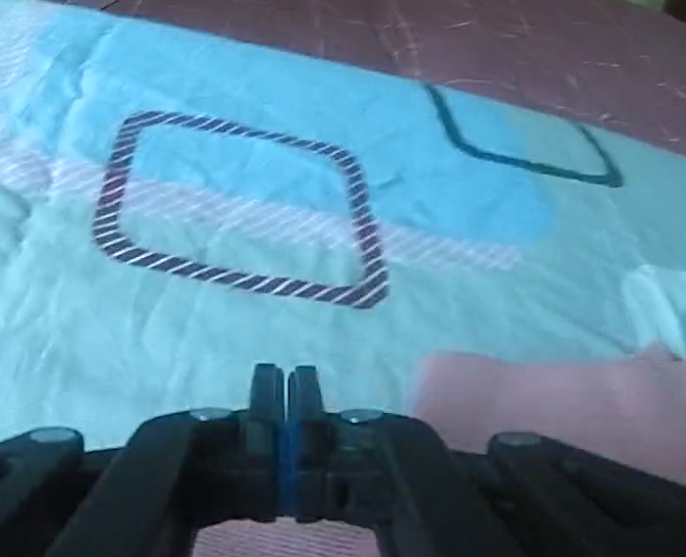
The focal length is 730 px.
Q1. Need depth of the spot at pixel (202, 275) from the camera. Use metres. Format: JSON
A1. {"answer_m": 0.24}

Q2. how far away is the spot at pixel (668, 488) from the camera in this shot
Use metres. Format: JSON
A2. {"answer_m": 0.08}

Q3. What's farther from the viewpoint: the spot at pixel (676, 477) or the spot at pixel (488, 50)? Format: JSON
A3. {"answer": "spot at pixel (488, 50)"}

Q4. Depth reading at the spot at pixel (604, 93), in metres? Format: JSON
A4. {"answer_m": 1.14}

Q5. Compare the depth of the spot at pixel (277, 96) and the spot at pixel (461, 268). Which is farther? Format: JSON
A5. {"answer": "spot at pixel (277, 96)"}

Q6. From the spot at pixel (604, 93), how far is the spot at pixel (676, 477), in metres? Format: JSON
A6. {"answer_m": 1.05}

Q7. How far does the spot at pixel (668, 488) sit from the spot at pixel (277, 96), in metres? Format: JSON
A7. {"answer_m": 0.30}

